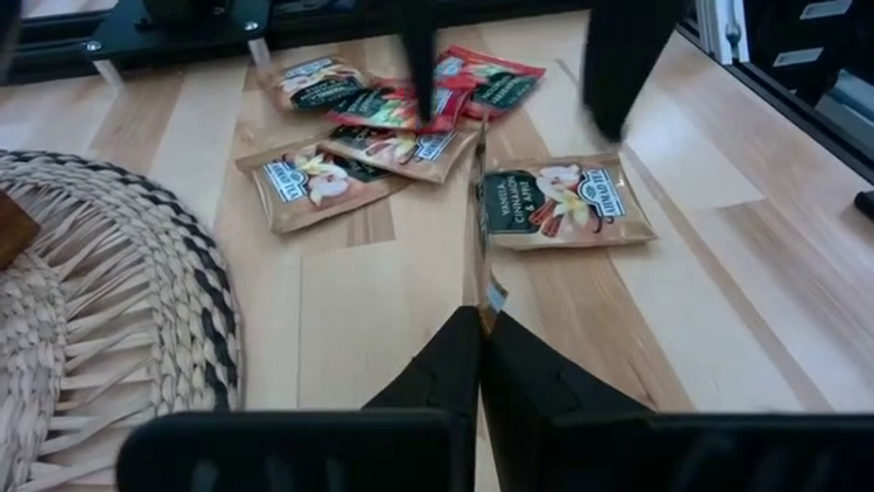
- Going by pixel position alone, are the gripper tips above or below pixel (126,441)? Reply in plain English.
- In the picture, the gripper tips are above pixel (126,441).
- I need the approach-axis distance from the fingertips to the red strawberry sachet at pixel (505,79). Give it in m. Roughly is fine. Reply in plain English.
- The approach depth from the fingertips to the red strawberry sachet at pixel (505,79) is about 0.21 m.
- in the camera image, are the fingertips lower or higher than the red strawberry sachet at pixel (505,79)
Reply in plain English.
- In the camera image, the fingertips appear lower than the red strawberry sachet at pixel (505,79).
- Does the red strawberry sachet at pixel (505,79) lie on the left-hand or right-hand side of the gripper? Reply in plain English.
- Measured against the claw, the red strawberry sachet at pixel (505,79) lies right.
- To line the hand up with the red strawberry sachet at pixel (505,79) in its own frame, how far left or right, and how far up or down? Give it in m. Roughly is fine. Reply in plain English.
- Aligning the claw with the red strawberry sachet at pixel (505,79) in the gripper's frame takes 0.03 m to the right and 0.06 m up.
